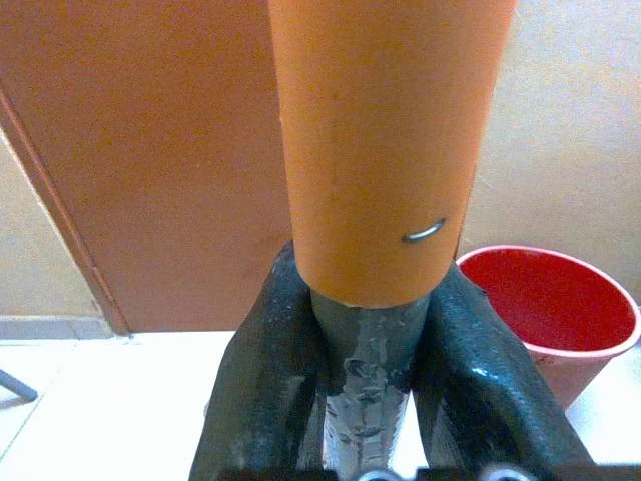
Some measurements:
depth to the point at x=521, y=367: 2.4 inches.
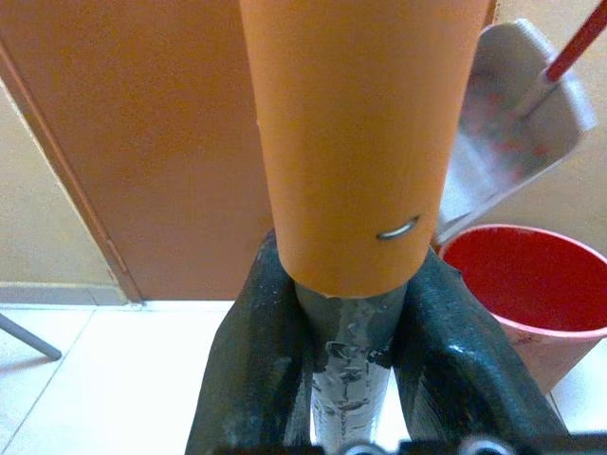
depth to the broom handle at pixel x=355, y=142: 2.1 inches.
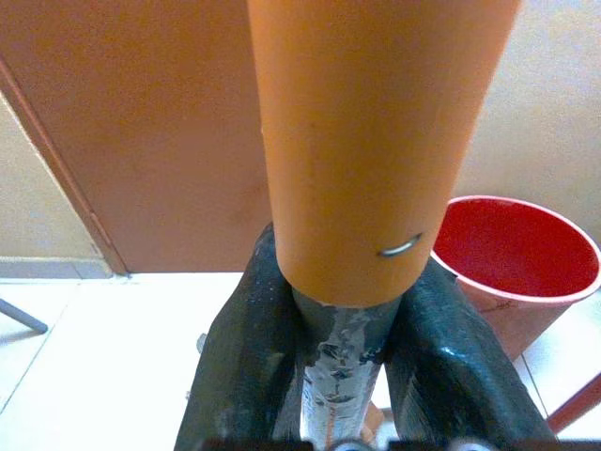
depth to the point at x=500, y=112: 27.2 inches.
